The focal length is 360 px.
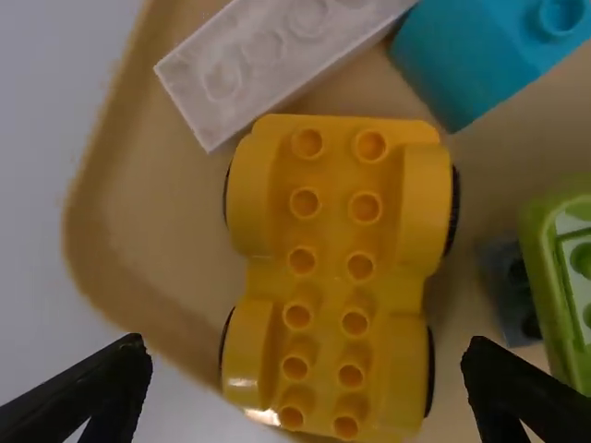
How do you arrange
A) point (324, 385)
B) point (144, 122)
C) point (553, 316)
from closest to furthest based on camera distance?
point (553, 316) < point (324, 385) < point (144, 122)

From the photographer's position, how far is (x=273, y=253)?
0.101 meters

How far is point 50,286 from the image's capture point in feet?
0.481

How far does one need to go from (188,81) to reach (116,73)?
0.084 feet

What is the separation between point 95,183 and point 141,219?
2.0 cm

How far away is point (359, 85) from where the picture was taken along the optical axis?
0.114 m

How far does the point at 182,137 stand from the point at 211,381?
0.285ft

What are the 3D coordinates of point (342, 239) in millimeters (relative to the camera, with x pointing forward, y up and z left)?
(99, -4, -11)

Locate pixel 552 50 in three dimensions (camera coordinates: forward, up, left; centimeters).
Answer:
(8.0, 3.9, -5.6)

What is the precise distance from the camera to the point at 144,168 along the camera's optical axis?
131 millimetres

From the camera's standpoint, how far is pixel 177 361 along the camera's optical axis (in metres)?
0.128

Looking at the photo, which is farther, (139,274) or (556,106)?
(139,274)

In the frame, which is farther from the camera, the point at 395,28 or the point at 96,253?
the point at 96,253

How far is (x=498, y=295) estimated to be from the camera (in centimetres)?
11.6

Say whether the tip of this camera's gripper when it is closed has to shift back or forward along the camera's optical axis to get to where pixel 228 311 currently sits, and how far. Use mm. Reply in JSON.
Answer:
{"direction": "forward", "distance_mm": 38}

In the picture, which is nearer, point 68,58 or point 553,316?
point 553,316

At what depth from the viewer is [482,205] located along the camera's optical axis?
11.4cm

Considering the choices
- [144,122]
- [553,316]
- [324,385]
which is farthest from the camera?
[144,122]

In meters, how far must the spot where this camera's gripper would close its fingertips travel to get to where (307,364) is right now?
0.010

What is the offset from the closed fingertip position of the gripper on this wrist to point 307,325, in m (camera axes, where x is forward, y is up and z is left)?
(0.008, 0.006, -0.001)

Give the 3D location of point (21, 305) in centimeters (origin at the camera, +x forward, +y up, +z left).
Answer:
(15.1, -3.4, 11.9)

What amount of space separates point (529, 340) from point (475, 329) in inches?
0.65

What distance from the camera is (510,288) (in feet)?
0.375

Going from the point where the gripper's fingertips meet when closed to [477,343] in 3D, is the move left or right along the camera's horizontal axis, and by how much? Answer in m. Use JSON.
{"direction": "right", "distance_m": 0.043}

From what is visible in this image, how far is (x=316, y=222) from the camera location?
10.0cm

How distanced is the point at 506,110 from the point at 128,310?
0.480 ft

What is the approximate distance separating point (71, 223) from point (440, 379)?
14.2 centimetres
